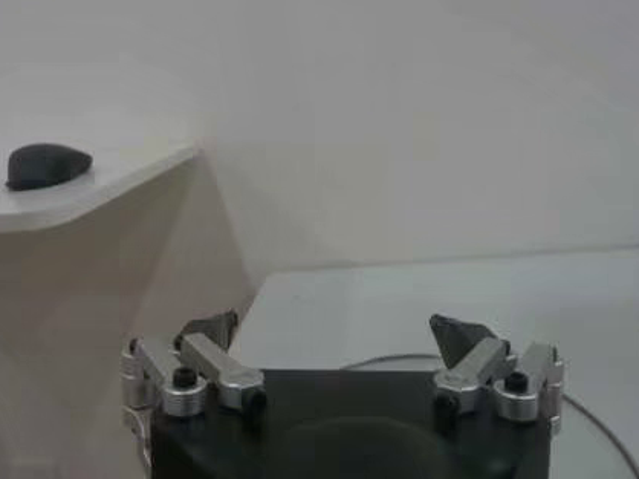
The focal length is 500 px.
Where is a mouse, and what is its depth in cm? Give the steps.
Location: (48, 164)
Edges: (8, 167), (89, 167)
Size in pixels = 89 − 8 = 81 px
Actual size ≈ 7.9 cm
Depth = focal length × actual size ÷ size in pixels = 500 × 7.9 ÷ 81 = 48.8 cm
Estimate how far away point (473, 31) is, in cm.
64.4
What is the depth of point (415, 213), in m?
0.720
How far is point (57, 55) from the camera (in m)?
0.692
